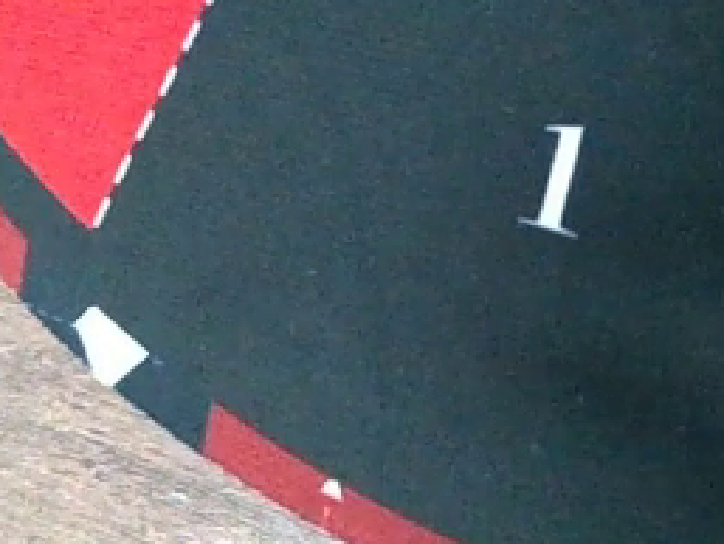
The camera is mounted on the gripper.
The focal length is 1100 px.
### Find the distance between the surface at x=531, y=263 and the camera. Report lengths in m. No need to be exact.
0.13 m.

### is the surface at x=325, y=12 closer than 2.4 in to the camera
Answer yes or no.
No.

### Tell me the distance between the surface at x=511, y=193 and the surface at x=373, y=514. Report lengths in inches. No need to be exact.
2 in.

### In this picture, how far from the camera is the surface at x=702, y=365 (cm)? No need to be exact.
12 cm.

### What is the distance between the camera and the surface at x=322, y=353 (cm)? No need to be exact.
15 cm.

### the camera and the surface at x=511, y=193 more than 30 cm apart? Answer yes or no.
No.

